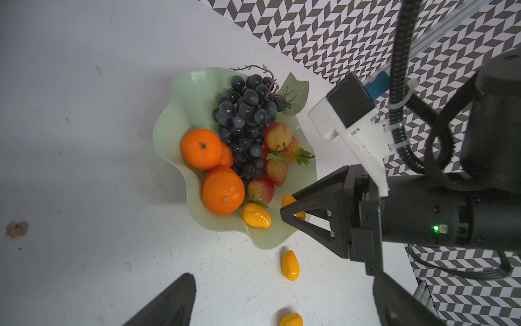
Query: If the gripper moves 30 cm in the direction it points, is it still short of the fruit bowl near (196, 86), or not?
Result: Nope.
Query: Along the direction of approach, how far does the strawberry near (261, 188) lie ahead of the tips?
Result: About 15.1 cm.
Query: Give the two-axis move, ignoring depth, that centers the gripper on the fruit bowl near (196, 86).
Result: Left: 9.1 cm, up: 7.6 cm.
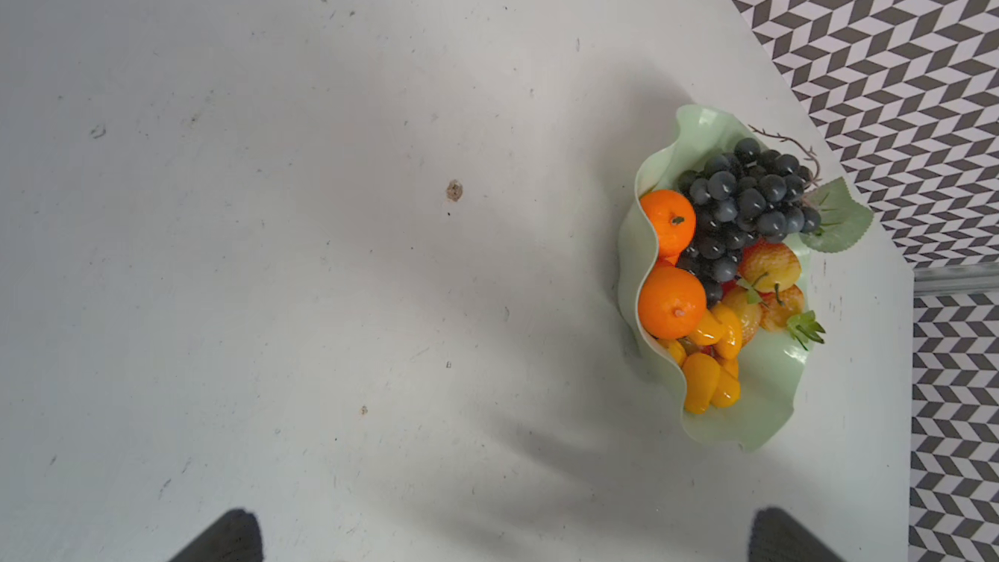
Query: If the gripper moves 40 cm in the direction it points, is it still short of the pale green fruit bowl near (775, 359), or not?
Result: Nope.
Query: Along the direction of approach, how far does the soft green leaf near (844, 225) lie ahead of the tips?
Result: About 26.9 cm.
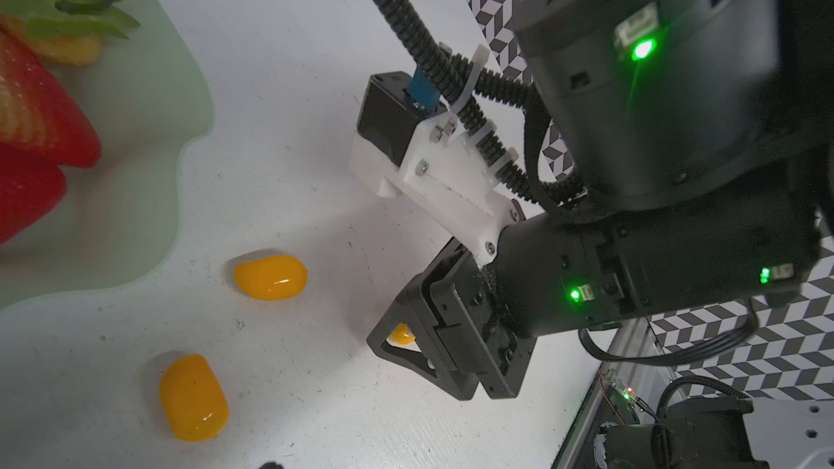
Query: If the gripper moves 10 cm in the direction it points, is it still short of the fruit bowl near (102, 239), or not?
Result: Nope.
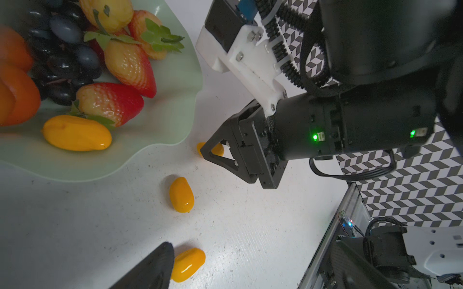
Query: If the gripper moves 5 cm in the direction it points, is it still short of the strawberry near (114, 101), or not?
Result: Yep.
